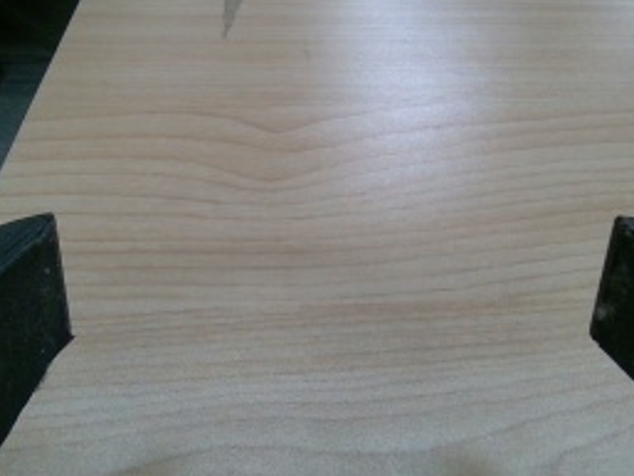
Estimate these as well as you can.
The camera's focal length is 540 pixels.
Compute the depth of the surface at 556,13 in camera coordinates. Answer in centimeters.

26.4

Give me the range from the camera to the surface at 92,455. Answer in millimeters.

116

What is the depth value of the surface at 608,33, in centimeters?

25.3

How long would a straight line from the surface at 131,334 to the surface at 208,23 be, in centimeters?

16.2

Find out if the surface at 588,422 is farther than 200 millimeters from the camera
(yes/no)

no

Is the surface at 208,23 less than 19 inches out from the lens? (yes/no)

yes

